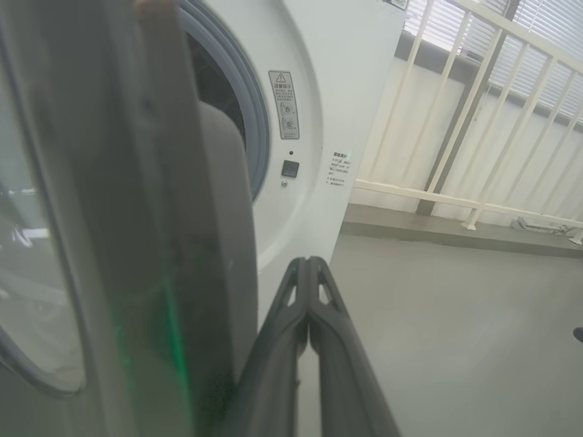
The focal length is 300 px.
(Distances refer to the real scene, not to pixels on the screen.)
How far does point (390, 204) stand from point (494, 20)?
94.6 cm

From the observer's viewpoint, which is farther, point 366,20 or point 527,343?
point 527,343

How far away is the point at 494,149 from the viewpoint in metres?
1.459

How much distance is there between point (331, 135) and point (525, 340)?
1.079 meters

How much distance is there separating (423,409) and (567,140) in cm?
171.6

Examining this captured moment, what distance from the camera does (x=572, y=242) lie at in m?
1.828

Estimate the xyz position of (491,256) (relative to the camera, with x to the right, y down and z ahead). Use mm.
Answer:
(1122, 214, 1558)

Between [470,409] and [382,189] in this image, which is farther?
[382,189]

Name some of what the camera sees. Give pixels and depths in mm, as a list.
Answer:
- white railing (505,121): 1392 mm

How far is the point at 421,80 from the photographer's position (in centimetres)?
126.7

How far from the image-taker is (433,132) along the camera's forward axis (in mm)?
1398

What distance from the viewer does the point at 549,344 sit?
0.935m

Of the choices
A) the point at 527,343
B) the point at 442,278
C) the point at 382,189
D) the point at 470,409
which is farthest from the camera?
the point at 382,189

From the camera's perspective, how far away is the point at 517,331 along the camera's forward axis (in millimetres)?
970

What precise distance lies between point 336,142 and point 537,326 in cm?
119.0

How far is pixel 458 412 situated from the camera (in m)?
0.632

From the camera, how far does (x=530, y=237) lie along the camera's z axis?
172.0 centimetres

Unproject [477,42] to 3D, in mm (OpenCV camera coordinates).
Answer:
(766, -729, 1176)
